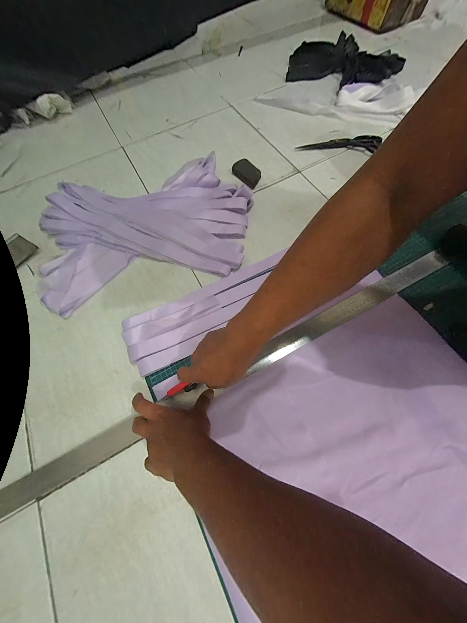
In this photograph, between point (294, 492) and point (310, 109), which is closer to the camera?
point (294, 492)

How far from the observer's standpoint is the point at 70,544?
0.294 m

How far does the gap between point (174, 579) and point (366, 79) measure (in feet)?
4.409

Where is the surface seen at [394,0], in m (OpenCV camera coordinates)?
(0.609, -1.176, 0.753)

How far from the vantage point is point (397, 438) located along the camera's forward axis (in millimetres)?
321

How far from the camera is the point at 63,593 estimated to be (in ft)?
0.911

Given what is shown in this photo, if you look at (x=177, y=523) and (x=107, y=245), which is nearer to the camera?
(x=177, y=523)

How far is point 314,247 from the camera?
0.690 ft

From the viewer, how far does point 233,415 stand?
339 millimetres

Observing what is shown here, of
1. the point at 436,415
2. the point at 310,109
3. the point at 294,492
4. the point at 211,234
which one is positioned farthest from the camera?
the point at 310,109

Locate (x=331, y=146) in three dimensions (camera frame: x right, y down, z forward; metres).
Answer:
(0.285, -0.482, 0.582)

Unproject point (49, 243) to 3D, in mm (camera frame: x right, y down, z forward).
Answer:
(-462, -172, 501)

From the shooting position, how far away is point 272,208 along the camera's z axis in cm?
51.5

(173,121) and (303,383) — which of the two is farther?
(173,121)

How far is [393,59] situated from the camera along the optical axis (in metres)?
0.674

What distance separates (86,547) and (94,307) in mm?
391

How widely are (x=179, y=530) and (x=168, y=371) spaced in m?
0.232

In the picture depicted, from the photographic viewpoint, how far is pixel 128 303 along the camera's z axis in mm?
434

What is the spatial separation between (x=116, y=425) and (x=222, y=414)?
0.186 metres

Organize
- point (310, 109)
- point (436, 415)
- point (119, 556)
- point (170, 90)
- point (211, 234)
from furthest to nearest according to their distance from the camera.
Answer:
point (170, 90) → point (310, 109) → point (211, 234) → point (436, 415) → point (119, 556)

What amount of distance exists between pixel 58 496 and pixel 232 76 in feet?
4.306

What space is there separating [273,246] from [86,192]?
48.5 centimetres

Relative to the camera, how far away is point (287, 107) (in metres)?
0.654
